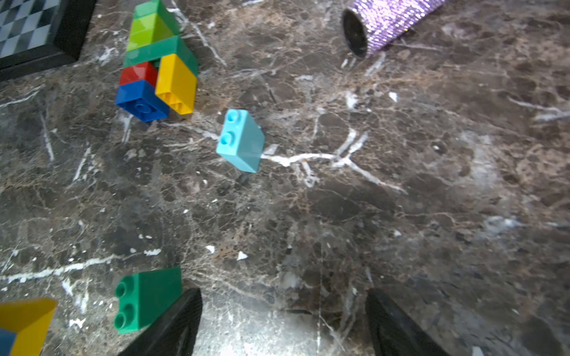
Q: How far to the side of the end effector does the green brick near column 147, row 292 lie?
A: Left by 3.6 inches
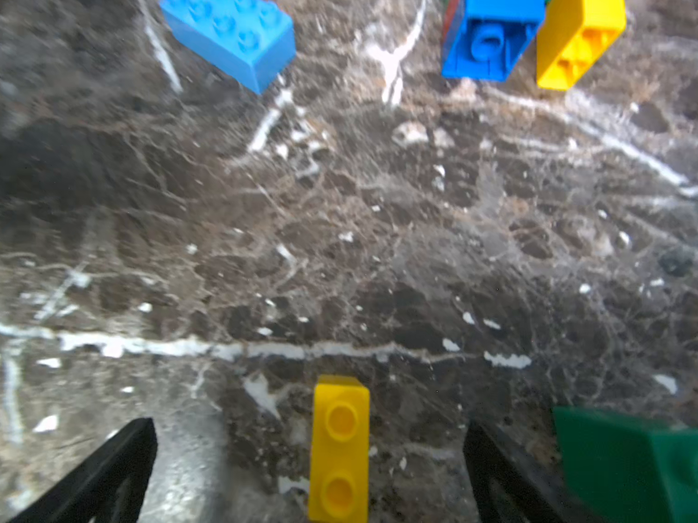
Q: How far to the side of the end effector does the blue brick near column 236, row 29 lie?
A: Left by 1.4 inches
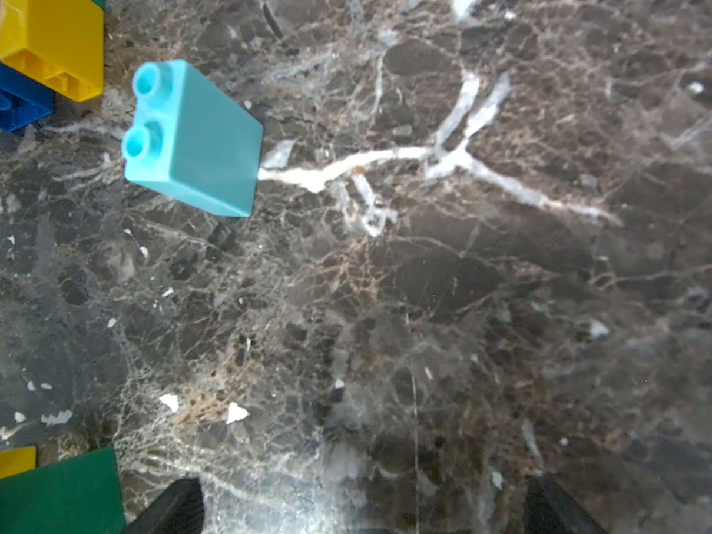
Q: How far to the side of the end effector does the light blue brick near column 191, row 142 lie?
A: Left by 1.9 inches
